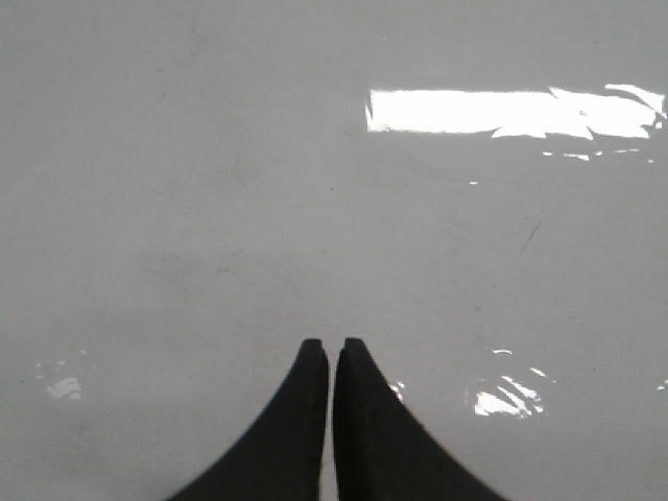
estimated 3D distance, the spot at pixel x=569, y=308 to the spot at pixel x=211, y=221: 6.0 inches
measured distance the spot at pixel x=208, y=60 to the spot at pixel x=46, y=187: 3.5 inches
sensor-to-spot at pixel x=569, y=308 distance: 8.3 inches
